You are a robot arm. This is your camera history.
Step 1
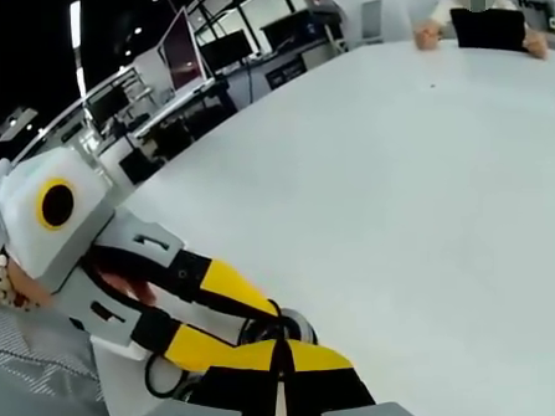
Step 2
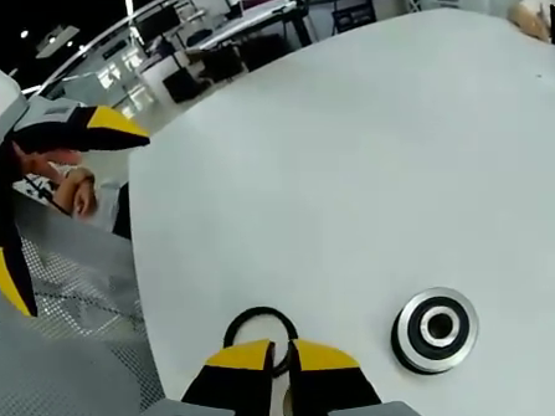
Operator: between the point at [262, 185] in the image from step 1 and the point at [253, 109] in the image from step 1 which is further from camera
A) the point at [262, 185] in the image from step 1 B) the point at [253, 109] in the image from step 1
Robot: B
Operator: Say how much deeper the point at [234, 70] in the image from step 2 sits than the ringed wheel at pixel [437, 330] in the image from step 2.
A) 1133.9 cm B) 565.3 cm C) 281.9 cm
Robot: C
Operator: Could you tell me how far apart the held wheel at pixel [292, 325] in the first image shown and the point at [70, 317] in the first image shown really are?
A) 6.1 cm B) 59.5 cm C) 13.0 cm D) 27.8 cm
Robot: C
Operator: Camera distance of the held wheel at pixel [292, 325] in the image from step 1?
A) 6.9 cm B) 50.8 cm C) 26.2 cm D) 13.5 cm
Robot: D
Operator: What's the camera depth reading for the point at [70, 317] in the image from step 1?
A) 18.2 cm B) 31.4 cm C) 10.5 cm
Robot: C
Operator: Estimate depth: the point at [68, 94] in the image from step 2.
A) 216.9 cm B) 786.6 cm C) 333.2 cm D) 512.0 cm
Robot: C
